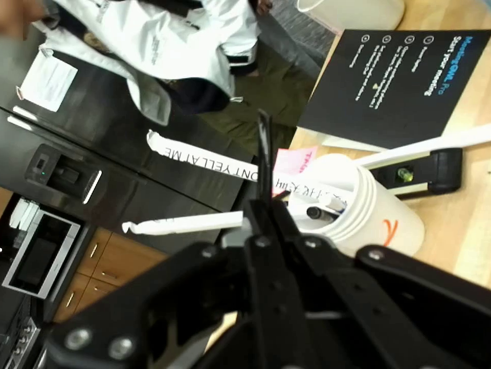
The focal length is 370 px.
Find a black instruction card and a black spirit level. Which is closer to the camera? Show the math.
Black instruction card: at (398, 76), depth ≈ 46.3 cm
Black spirit level: at (421, 172), depth ≈ 38.2 cm
Compare the depths: 38.2 < 46.3
Answer: black spirit level
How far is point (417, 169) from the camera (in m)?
0.39
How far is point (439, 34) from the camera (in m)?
0.44
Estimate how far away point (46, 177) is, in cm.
218.0
